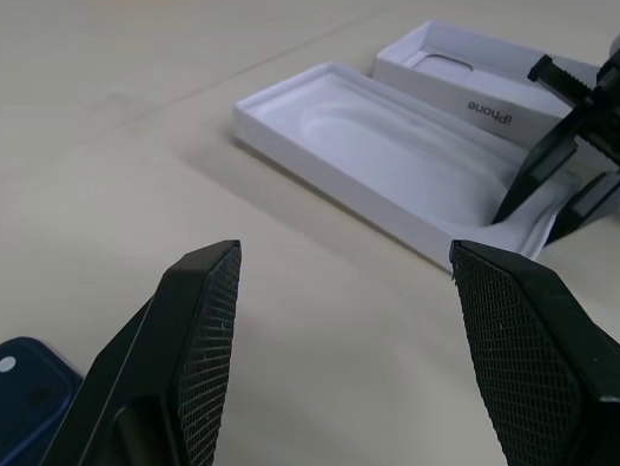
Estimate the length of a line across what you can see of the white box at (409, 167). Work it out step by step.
Actual size ~ 17.7 cm
Edges: (265, 89), (544, 241)
Size in pixels = sqrt((544 - 265)**2 + (241 - 89)**2) = 318 px
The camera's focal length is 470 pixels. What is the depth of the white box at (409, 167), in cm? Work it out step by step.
Depth = focal length * actual size / size in pixels = 470 * 17.7 / 318 = 26.2 cm
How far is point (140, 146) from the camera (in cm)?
26.4
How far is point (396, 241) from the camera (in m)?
0.221
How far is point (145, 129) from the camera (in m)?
0.277
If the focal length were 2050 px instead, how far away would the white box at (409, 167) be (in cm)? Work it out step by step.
Depth = focal length * actual size / size in pixels = 2050 * 17.7 / 318 = 114.1 cm
